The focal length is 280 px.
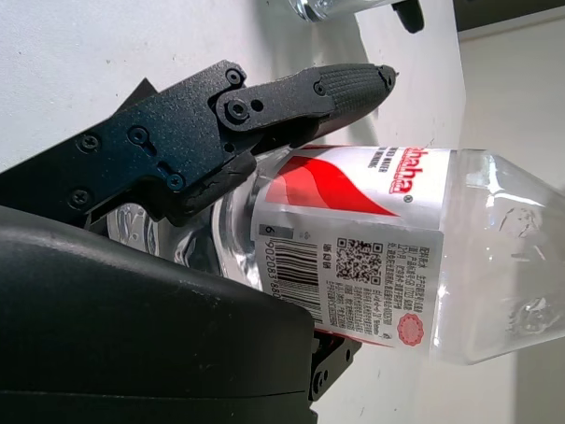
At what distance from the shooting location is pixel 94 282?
0.150ft

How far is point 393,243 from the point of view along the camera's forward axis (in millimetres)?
80

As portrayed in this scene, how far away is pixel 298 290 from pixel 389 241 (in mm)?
34

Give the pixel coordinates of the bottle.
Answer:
[402, 262]

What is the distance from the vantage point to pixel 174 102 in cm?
7.1

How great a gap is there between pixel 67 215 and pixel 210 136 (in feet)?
0.121

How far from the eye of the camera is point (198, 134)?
72 millimetres

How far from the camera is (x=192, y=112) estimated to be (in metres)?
0.072

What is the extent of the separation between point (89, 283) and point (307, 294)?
6.5 cm

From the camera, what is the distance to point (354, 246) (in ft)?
0.273

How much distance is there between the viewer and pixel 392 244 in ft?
0.262

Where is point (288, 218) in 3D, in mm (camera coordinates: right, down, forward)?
(2, 2, 89)

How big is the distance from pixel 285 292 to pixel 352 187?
1.65 inches

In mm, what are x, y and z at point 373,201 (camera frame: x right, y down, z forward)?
(26, -3, 83)

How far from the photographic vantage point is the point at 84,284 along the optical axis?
1.75 inches
